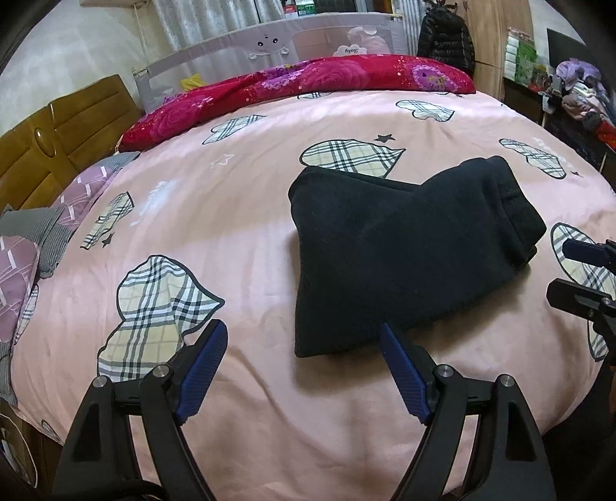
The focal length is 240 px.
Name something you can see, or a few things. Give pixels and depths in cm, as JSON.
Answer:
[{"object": "red floral quilt", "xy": [308, 81], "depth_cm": 67.5}]

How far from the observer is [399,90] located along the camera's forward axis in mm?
666

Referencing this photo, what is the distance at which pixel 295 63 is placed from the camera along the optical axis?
0.703 meters

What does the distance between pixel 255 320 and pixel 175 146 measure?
706 mm

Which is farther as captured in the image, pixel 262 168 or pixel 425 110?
pixel 425 110

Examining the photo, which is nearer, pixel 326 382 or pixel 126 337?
pixel 326 382

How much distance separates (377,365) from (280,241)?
0.553ft

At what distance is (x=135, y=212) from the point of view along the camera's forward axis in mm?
403

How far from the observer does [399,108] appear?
1.727ft

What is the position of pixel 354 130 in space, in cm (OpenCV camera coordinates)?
(10.8, -27.2, 44.4)

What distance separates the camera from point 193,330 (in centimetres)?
20.1

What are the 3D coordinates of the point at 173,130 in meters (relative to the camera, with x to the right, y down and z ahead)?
(-0.501, -0.494, 0.719)

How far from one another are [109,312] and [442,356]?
1.252 ft

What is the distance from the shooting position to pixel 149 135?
27.86 inches

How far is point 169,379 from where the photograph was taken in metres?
0.065

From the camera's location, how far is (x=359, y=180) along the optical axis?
0.202 meters

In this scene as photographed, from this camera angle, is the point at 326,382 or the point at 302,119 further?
the point at 302,119

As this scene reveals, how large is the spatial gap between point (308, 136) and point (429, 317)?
0.441 m
